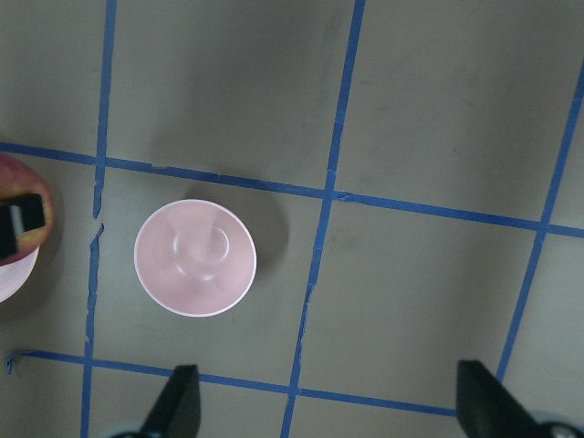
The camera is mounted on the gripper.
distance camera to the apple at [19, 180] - 32.1 centimeters
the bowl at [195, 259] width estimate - 11.8 centimeters
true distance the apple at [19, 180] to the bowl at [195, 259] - 19.2 centimeters
